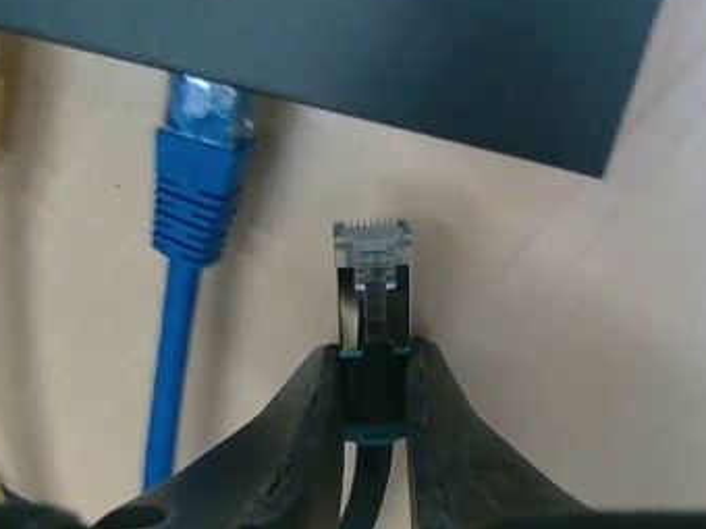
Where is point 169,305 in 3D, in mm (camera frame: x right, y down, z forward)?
(-31, 7, 140)

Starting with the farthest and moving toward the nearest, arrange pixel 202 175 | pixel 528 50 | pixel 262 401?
pixel 262 401 → pixel 202 175 → pixel 528 50

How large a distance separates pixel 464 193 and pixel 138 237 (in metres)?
0.060

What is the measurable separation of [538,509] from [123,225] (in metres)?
0.099

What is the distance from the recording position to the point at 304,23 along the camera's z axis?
10.4 cm

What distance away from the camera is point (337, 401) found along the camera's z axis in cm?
12.2

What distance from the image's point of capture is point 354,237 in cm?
13.2

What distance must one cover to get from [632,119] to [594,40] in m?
0.027

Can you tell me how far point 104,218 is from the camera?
15.1cm

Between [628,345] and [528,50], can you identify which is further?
[628,345]

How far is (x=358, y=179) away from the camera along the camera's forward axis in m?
0.136

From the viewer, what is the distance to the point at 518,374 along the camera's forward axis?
0.476 ft

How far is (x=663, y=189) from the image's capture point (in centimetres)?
12.6

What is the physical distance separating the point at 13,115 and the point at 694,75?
4.44 inches

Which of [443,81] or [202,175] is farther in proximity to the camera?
[202,175]

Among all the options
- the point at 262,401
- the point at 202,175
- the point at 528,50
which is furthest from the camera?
the point at 262,401

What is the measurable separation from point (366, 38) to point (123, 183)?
62 mm

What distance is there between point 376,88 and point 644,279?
0.058 m

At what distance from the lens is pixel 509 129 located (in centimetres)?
10.5

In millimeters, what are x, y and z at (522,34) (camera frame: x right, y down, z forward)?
(21, -28, 100)

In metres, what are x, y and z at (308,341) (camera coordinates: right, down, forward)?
(-0.008, 0.014, 0.152)

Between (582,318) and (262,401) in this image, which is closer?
(582,318)

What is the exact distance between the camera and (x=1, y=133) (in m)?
0.148
